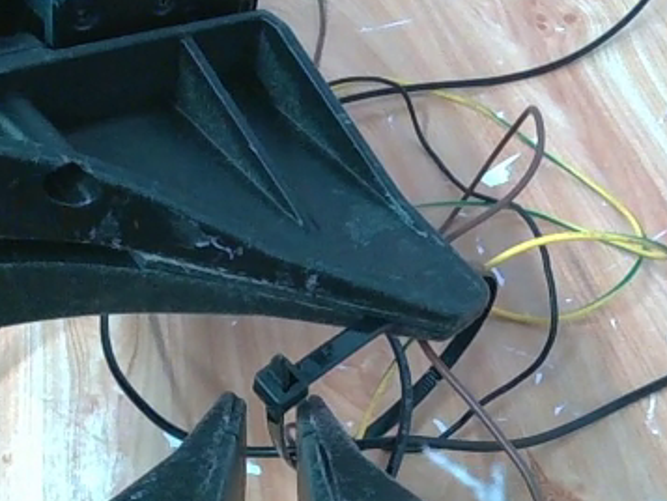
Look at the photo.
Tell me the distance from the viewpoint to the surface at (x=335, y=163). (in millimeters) 160
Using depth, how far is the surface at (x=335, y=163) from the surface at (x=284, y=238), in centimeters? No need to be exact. 3
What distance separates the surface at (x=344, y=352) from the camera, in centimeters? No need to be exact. 14
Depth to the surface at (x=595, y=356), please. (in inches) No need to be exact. 9
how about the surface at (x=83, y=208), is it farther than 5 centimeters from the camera Yes.
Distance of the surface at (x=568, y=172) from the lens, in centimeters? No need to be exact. 26
